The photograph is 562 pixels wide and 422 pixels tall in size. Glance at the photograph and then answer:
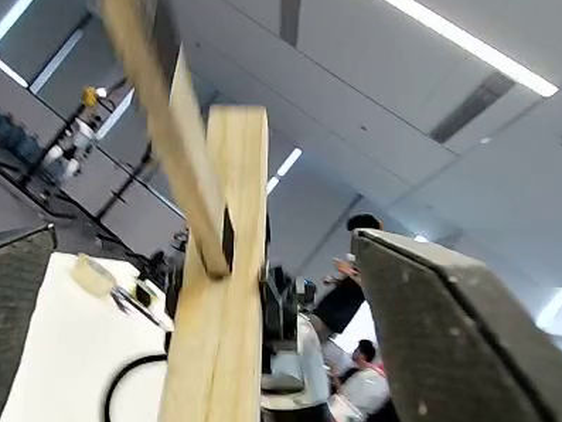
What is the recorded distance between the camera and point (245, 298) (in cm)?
18.1

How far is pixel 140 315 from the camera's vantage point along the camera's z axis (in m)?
1.060

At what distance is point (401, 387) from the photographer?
0.078 metres

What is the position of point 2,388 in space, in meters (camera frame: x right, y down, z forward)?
(-0.051, 0.033, 0.072)

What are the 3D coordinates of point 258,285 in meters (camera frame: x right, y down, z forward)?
(-0.010, 0.033, 0.187)

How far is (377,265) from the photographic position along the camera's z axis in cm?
9.0

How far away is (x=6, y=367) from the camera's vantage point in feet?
0.238

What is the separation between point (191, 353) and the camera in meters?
0.166

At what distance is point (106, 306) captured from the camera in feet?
3.025

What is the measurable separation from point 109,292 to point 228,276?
90.8 cm

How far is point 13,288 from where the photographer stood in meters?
0.075

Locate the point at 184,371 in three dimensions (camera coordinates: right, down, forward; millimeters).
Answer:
(-37, 63, 162)

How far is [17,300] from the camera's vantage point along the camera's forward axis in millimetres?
77
